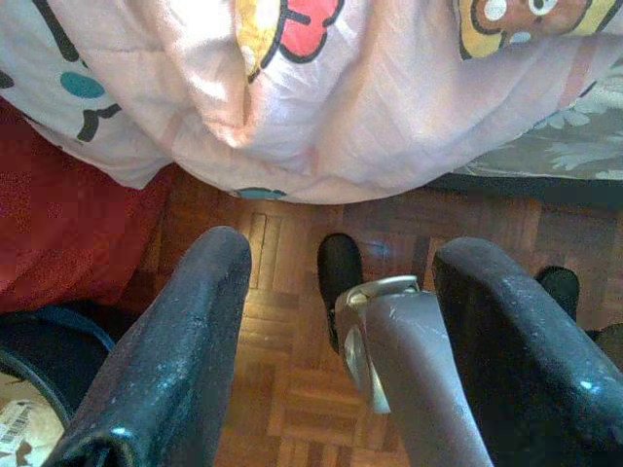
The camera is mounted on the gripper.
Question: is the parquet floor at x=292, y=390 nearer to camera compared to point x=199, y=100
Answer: no

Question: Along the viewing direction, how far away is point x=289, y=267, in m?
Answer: The depth of point x=289, y=267 is 0.671 meters.

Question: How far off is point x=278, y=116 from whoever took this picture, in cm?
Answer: The camera sees point x=278, y=116 at a depth of 22.3 centimeters.

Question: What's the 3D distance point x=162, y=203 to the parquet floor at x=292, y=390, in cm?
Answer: A straight line from point x=162, y=203 to the parquet floor at x=292, y=390 would be 38.8 centimeters long.

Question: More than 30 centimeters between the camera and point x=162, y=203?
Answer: yes

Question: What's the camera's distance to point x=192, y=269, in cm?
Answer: Relative to the camera, point x=192, y=269 sits at a depth of 7.7 centimeters.

